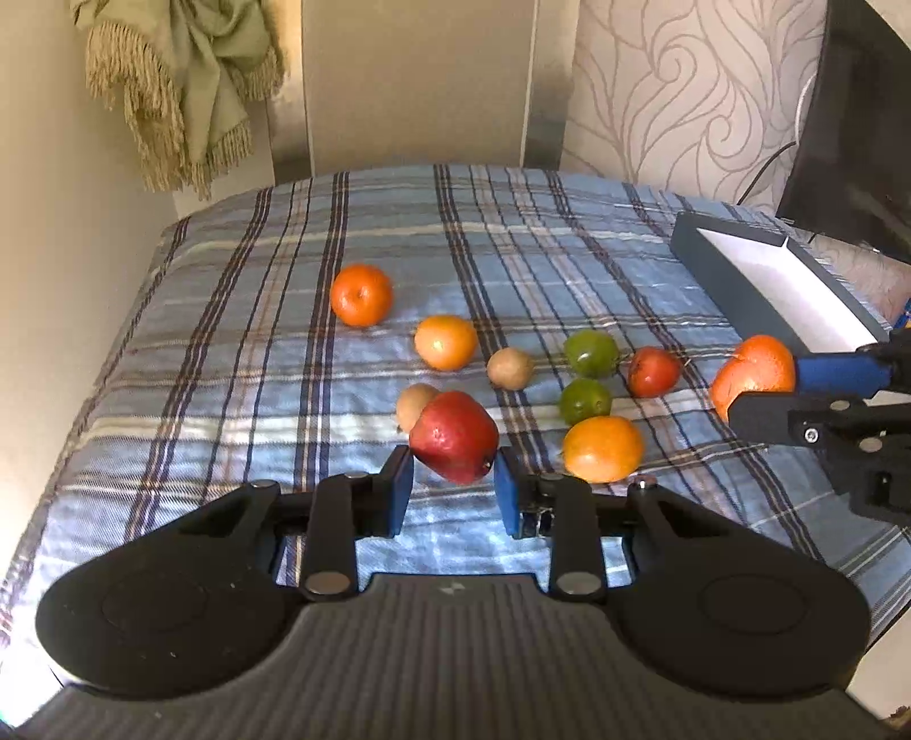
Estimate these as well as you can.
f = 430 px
- the small tan fruit @ (x=511, y=368) breadth: 2.5 centimeters
- distant one of the small tan fruit @ (x=511, y=368), the red apple @ (x=454, y=438): The small tan fruit
- 3D distance between the red apple @ (x=454, y=438) and the small tan fruit @ (x=511, y=368): 8.6 centimeters
